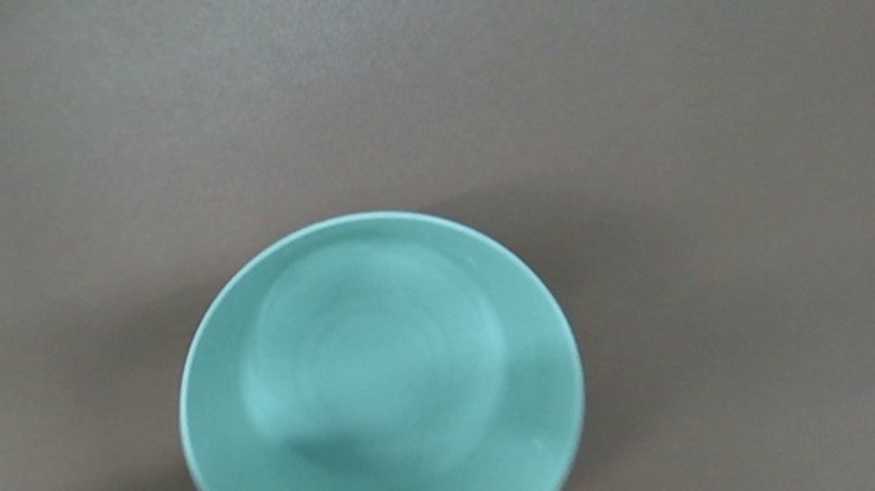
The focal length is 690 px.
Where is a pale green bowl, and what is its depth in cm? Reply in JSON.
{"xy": [381, 386], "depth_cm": 24.2}
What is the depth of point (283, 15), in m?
0.213
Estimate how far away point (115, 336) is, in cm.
23.8
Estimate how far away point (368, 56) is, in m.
0.217
